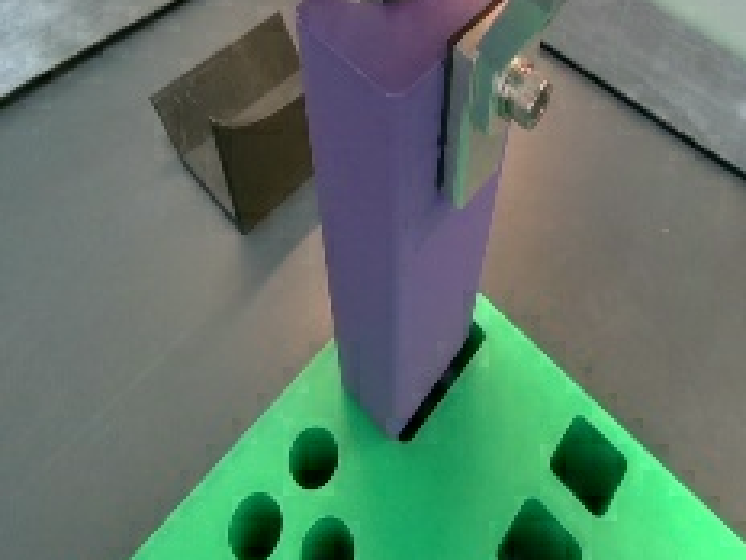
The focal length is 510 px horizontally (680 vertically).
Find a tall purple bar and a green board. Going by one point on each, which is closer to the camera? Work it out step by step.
Tall purple bar: pixel (403, 265), depth ≈ 15.2 cm
Green board: pixel (522, 513), depth ≈ 22.1 cm
Comparison: 15.2 < 22.1
Closer: tall purple bar
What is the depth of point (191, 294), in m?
0.32
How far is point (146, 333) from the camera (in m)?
0.31
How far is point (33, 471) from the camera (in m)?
0.27
